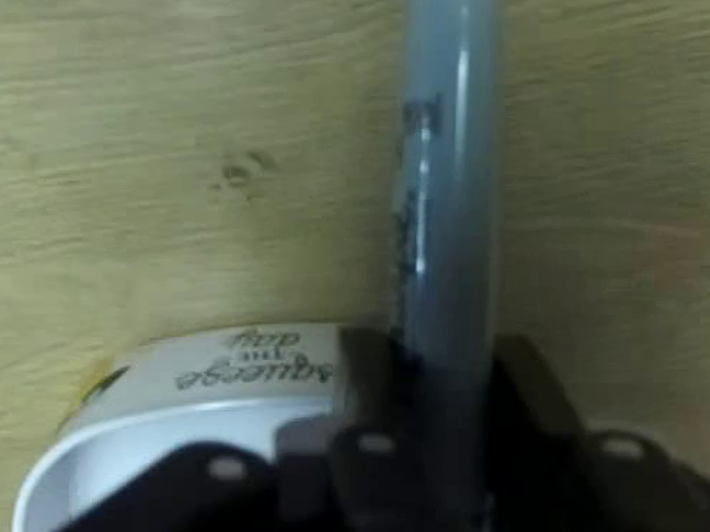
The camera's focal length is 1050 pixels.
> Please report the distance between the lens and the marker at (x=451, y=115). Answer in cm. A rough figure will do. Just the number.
16
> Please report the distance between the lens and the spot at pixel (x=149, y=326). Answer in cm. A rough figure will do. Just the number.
37
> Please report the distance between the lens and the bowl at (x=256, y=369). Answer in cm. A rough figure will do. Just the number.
33
